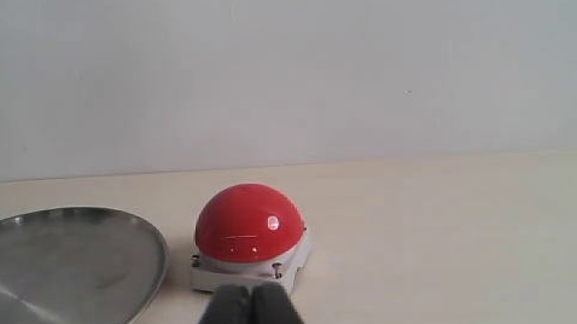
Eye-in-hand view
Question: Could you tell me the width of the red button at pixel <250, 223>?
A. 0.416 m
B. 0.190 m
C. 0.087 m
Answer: C

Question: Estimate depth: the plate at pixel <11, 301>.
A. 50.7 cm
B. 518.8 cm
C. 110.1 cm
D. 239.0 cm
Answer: A

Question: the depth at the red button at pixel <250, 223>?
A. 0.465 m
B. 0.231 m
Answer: A

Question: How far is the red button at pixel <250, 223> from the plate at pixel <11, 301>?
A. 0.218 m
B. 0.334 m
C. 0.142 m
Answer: A

